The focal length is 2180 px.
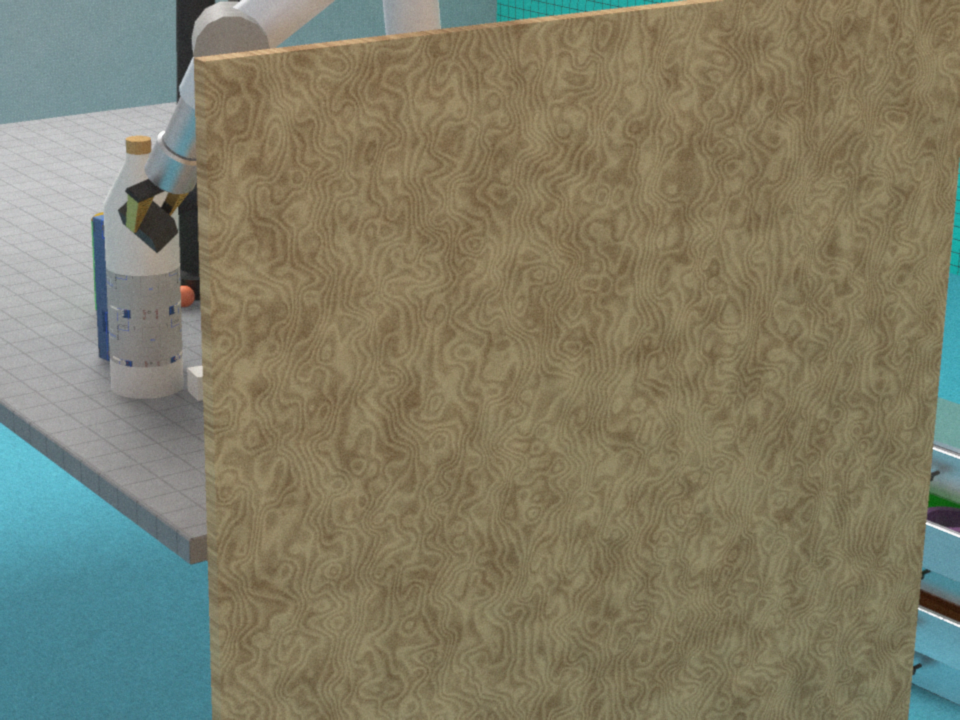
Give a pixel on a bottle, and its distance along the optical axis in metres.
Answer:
[141, 294], 2.591 metres

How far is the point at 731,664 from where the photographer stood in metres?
2.671

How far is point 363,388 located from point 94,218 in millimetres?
636

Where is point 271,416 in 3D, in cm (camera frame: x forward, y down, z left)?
(216.9, 5.6, 20.7)

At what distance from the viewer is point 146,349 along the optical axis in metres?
2.615

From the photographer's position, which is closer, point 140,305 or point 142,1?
point 140,305

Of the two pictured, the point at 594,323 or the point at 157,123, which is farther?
the point at 157,123

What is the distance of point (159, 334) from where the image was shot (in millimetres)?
2614

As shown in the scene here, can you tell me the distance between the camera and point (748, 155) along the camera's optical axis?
244.5cm

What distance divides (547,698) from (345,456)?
449 mm

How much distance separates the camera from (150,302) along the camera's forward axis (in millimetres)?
2597

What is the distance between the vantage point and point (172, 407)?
2609mm

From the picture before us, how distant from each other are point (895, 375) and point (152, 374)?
910mm

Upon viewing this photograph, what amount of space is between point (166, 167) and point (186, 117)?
6.4 cm

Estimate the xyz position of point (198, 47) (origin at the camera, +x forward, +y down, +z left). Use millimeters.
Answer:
(2189, -314, 282)

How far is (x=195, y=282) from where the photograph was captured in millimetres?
2986

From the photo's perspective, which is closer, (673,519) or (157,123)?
(673,519)

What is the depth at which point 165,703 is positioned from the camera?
12.348 feet
